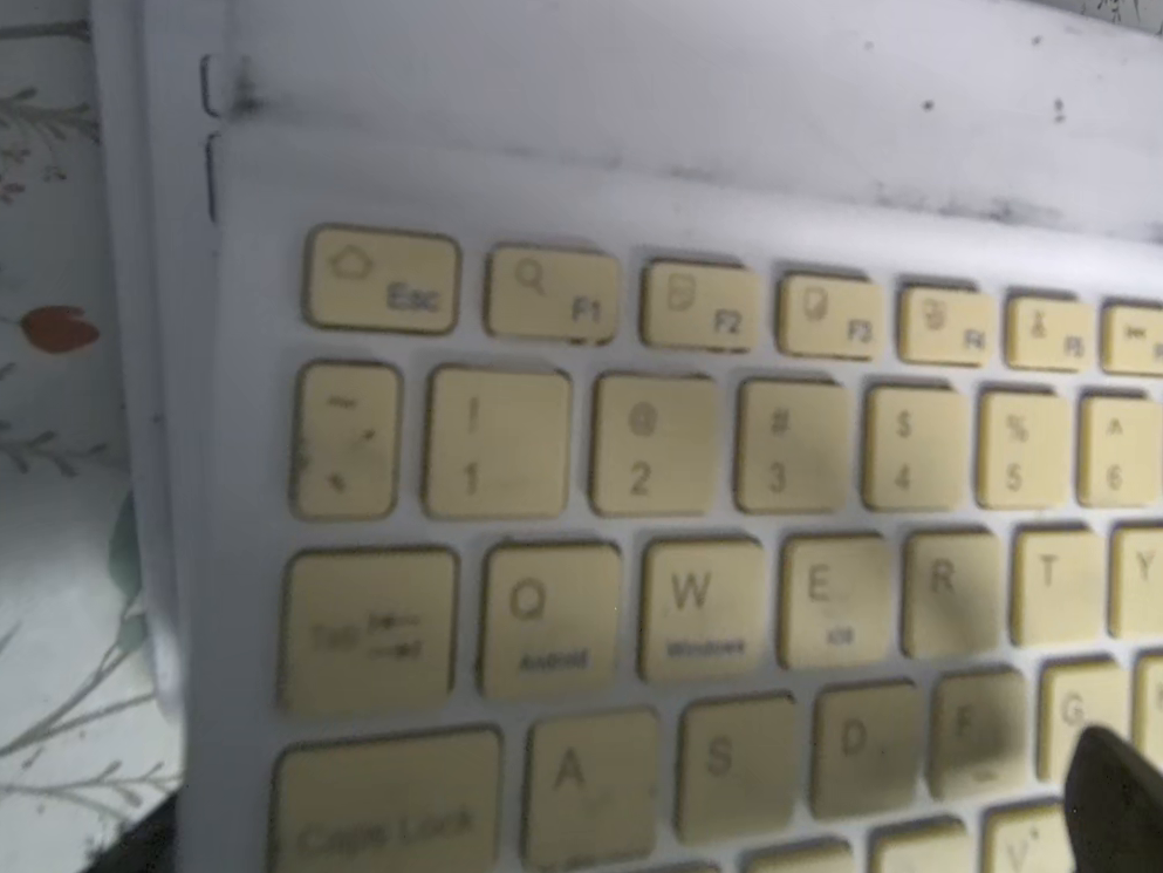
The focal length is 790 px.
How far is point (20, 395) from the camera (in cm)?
12.7
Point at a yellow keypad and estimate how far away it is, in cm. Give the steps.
Pixel: (698, 302)
Edge pixels: (642, 303), (760, 309)
Apparent size = √((760 − 642)² + (309 − 303)²) = 118 px
Physical size ≈ 1.3 cm
Distance = focal length × physical size ÷ apparent size = 790 × 1.3 ÷ 118 = 8.7 cm
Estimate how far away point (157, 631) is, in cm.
13.8
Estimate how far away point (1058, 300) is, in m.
0.10
